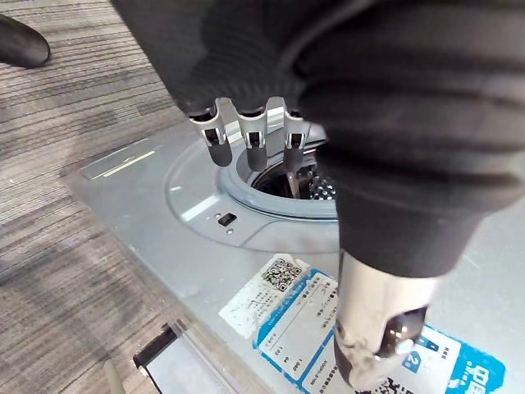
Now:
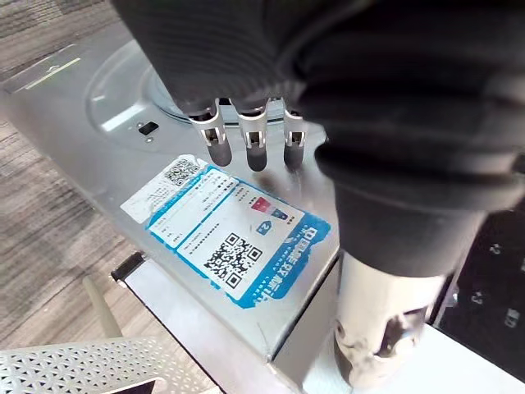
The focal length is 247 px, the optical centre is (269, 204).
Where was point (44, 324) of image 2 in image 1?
out of view
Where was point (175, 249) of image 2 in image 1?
[299, 383]
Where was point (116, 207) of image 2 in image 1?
[213, 313]
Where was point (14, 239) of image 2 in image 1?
[50, 315]
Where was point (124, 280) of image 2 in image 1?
[146, 367]
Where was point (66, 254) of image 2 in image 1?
[95, 333]
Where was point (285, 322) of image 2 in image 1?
out of view
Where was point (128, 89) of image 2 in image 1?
[204, 181]
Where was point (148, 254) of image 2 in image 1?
[264, 385]
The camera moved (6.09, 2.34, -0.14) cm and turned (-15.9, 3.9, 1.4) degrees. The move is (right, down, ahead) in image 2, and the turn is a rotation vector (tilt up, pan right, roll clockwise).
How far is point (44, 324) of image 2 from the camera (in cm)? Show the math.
Same point in image 1: out of view, so can't triangulate
Estimated depth ≈ 63.5 cm
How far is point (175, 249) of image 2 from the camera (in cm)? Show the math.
Same point in image 1: (299, 383)
Lens distortion: small
With the camera's turn undone = (299, 383) rotated by (15.9, -3.9, -1.4) degrees = (282, 293)
Disparity in x = 282 − 175 = 107 px
Pixels from centre = 282 − 269 = 13 px
Depth = (focal length × move right − pixels from centre × move ahead) / disparity = (247 × 6.09 − 13 × (-0.14)) / 107 = (1504.23 − (-1.82)) / 107 = 1506.05 / 107 = 14.1 cm
